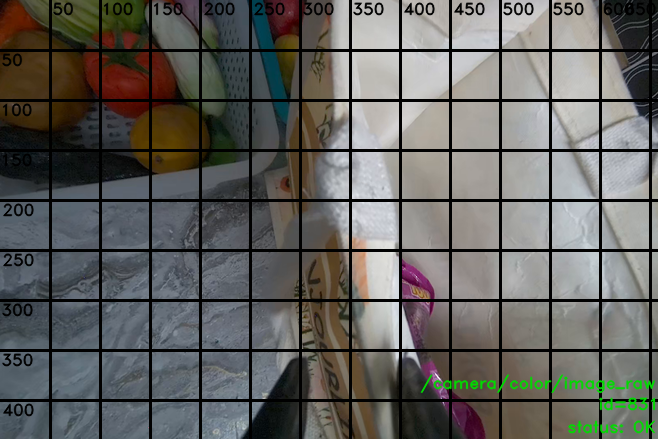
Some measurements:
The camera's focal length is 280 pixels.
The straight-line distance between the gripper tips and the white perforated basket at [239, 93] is 284 mm.
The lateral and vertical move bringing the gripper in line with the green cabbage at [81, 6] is 243 mm left and 135 mm up.
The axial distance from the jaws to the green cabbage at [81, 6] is 243 mm.
